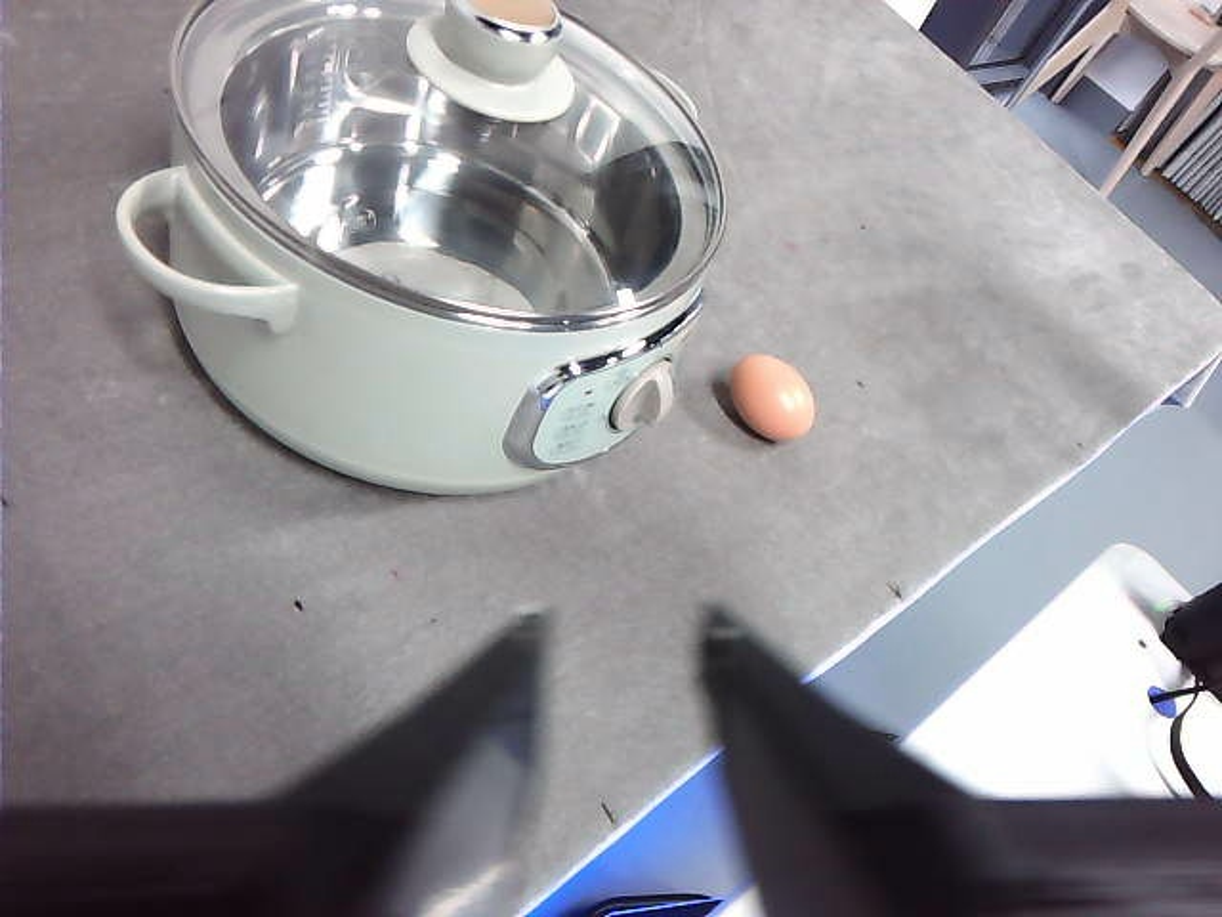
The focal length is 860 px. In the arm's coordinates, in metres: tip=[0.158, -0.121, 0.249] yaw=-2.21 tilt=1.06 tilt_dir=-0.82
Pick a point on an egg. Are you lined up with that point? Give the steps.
Egg: pixel (770, 392)
Spot straight below the gripper: below the image
Gap right in the image ~ 0.162 m
Gap up in the image ~ 0.290 m
Image right, in the arm's axes = (cos(yaw), sin(yaw)) = (cos(-2.21), sin(-2.21)) = (-0.597, -0.803)
Image up, in the arm's axes = (-sin(yaw), cos(yaw)) = (0.803, -0.597)
Move = gap right * image right + gap up * image up = 0.162 * (-0.597, -0.803) + 0.290 * (0.803, -0.597) = (0.136, -0.303) m
Goal = tip + move = (0.158, -0.121) + (0.136, -0.303) = (0.294, -0.424) m
Distance to move = sqrt(0.136**2 + (-0.303)**2) = 0.332 m
Lined up (within 0.02 m)? 0.332 >= 0.02, so no
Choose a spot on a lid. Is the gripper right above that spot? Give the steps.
Lid: pixel (468, 157)
Spot straight below the gripper: below the image
Gap right in the image ~ -0.035 m
Gap up in the image ~ 0.370 m
Image right, in the arm's axes = (cos(yaw), sin(yaw)) = (cos(-2.21), sin(-2.21)) = (-0.597, -0.803)
Image up, in the arm's axes = (-sin(yaw), cos(yaw)) = (0.803, -0.597)
Move = gap right * image right + gap up * image up = -0.035 * (-0.597, -0.803) + 0.370 * (0.803, -0.597) = (0.318, -0.193) m
Goal = tip + move = (0.158, -0.121) + (0.318, -0.193) = (0.476, -0.314) m
Distance to move = sqrt(0.318**2 + (-0.193)**2) = 0.372 m
Lined up (within 0.02 m)? 0.372 >= 0.02, so no
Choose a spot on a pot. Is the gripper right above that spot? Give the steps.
Pot: pixel (443, 214)
Spot straight below the gripper: below the image
Gap right in the image ~ -0.043 m
Gap up in the image ~ 0.361 m
Image right, in the arm's axes = (cos(yaw), sin(yaw)) = (cos(-2.21), sin(-2.21)) = (-0.597, -0.803)
Image up, in the arm's axes = (-sin(yaw), cos(yaw)) = (0.803, -0.597)
Move = gap right * image right + gap up * image up = -0.043 * (-0.597, -0.803) + 0.361 * (0.803, -0.597) = (0.316, -0.181) m
Goal = tip + move = (0.158, -0.121) + (0.316, -0.181) = (0.474, -0.302) m
Distance to move = sqrt(0.316**2 + (-0.181)**2) = 0.364 m
Lined up (within 0.02 m)? 0.364 >= 0.02, so no
